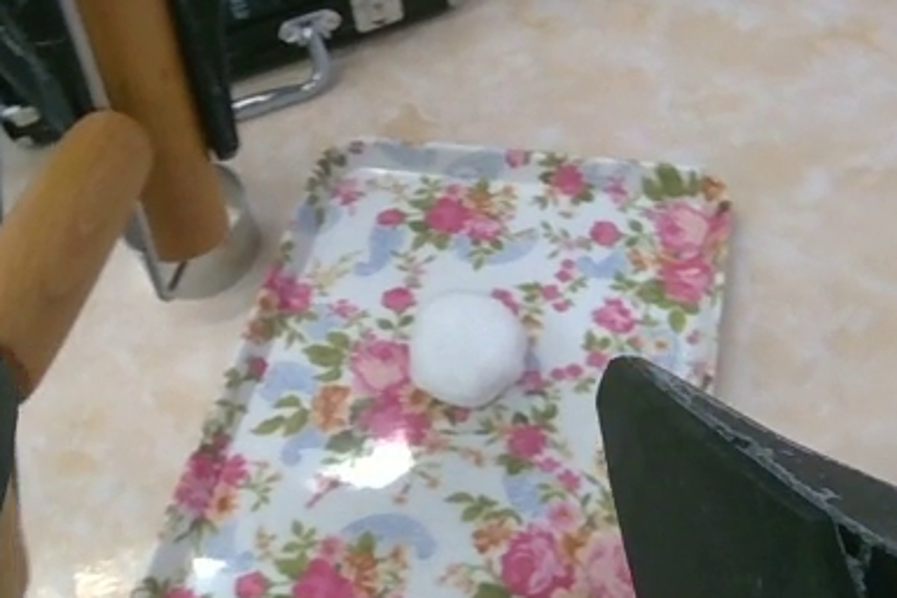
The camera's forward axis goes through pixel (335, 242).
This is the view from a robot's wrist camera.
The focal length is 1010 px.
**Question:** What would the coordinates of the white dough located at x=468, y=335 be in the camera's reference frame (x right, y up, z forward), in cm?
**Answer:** (5.9, -4.1, 45.0)

